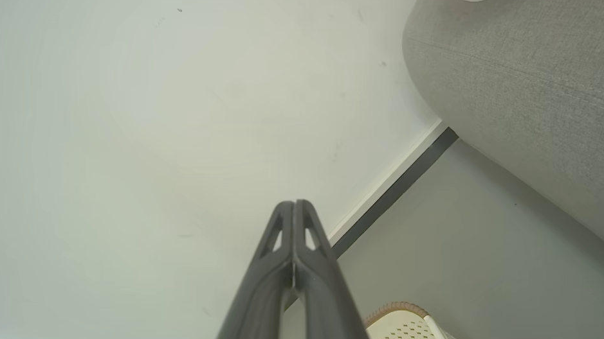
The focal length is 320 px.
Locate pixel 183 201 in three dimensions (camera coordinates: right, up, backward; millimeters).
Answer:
(-251, -67, -661)

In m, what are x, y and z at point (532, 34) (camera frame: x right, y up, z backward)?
(0.181, 0.106, -0.250)

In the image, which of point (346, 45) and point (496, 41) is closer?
point (496, 41)

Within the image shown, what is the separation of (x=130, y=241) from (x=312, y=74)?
0.53 meters

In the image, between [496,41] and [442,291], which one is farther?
[442,291]

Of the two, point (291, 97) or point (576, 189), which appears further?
point (291, 97)

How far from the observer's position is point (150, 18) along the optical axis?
20.54 inches

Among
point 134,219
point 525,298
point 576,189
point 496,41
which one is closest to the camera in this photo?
point 576,189

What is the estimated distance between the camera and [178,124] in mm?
597

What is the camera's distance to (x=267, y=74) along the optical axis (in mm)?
584

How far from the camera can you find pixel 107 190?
628 mm

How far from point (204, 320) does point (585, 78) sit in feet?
2.94

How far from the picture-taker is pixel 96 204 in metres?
0.64

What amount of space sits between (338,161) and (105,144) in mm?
454

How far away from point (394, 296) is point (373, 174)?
0.27m

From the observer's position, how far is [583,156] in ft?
0.68

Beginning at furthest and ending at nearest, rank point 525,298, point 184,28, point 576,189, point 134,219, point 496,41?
point 134,219, point 184,28, point 525,298, point 496,41, point 576,189

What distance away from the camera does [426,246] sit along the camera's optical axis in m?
0.62

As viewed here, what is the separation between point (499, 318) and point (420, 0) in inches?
18.82

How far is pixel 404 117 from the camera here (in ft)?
2.16

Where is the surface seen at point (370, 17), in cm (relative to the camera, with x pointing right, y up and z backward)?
(11.9, 26.4, -56.8)

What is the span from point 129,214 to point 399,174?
1.940 feet

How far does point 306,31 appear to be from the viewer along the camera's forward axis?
56.3 centimetres
